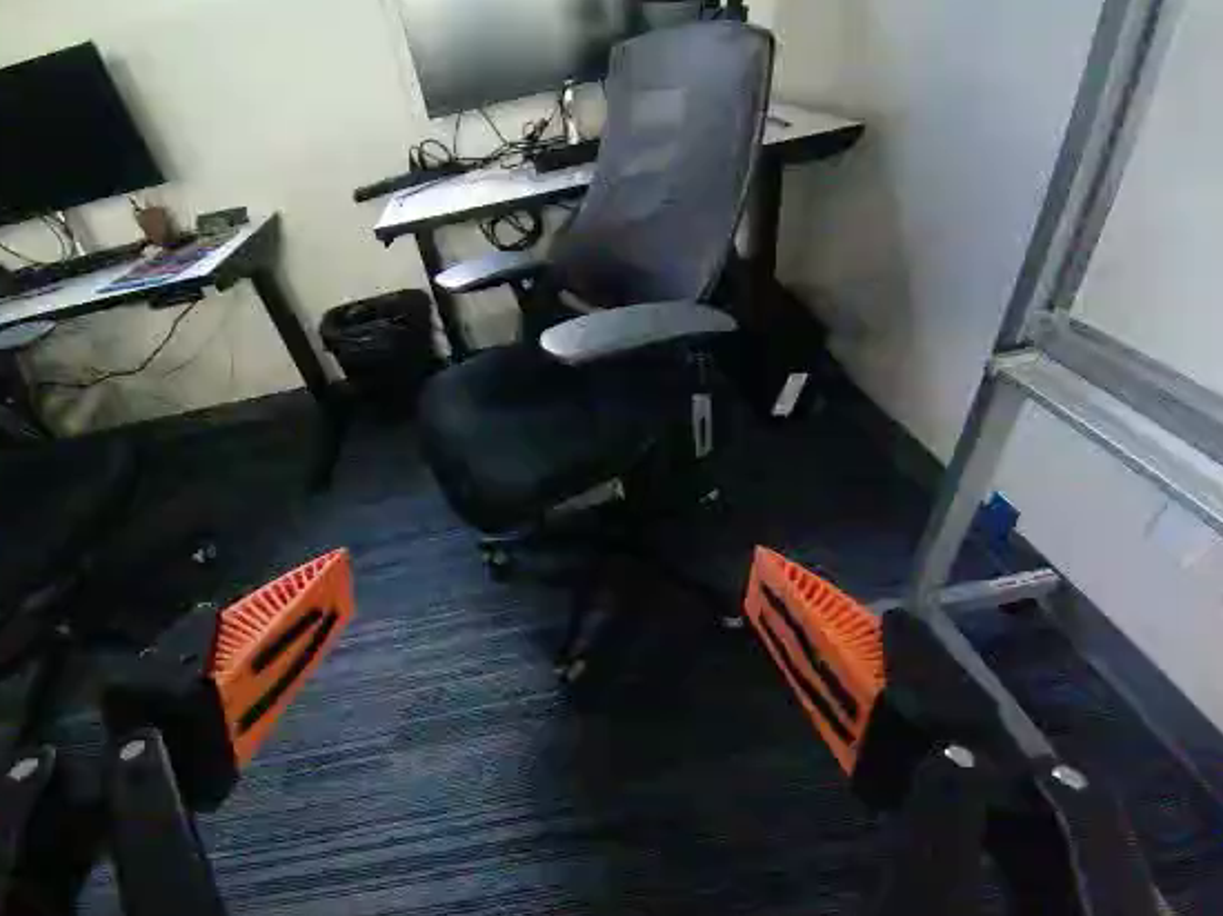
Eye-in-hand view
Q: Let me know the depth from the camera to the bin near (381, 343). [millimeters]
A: Roughly 1838 millimeters
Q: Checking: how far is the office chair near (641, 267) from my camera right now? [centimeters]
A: Roughly 87.0 centimeters
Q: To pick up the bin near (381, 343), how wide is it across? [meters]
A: Roughly 0.326 meters
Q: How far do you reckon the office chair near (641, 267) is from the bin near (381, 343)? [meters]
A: Roughly 1.206 meters
